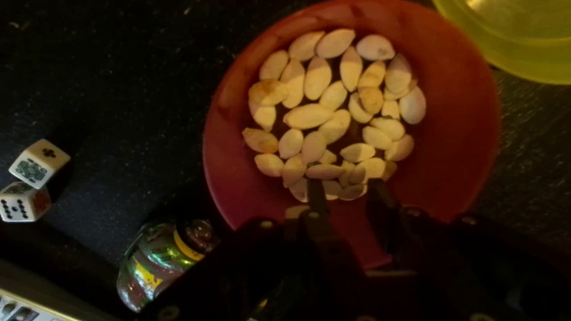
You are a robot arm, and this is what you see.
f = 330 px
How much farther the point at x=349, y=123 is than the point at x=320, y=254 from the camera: 7.0 centimetres.
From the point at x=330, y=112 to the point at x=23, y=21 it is 14.0 centimetres.
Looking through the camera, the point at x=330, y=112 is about 16.0 centimetres away.
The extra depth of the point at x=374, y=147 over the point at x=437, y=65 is 2.9 centimetres.
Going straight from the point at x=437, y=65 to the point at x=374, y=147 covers 4.9 centimetres.
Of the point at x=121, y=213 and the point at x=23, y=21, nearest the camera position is the point at x=23, y=21.
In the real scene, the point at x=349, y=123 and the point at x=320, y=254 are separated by 8.7 centimetres, point to point.
